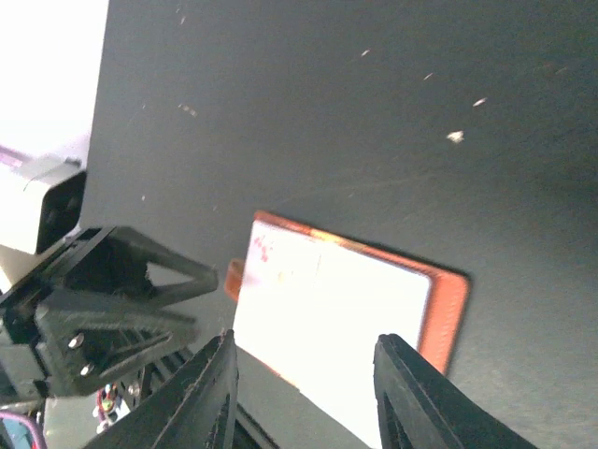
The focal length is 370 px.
Prompt: What's the depth to pixel (41, 275), in inches? Use a full sentence.
Response: The z-distance from the camera to pixel (41, 275) is 8.2 inches.

Prompt: What's the depth to pixel (433, 305), in inches? Use a full sentence.
Response: The z-distance from the camera to pixel (433, 305) is 6.8 inches.

Prompt: What's the depth to pixel (201, 61), in inches? Use a full sentence.
Response: The z-distance from the camera to pixel (201, 61) is 13.8 inches.

Prompt: What's the depth to pixel (225, 192), in inches? Use a full sentence.
Response: The z-distance from the camera to pixel (225, 192) is 12.2 inches.

Prompt: What's the depth to pixel (419, 355), in inches? Use a full sentence.
Response: The z-distance from the camera to pixel (419, 355) is 3.1 inches.

Prompt: What's the depth to pixel (383, 128), in inches? Use a full sentence.
Response: The z-distance from the camera to pixel (383, 128) is 8.0 inches.

Prompt: how about pixel (335, 120), is it farther than 20 inches from the camera
Response: no

Prompt: How far is pixel (41, 275) to pixel (383, 128), in inches? Use a full sentence.
Response: From pixel (41, 275) to pixel (383, 128) it is 8.4 inches.

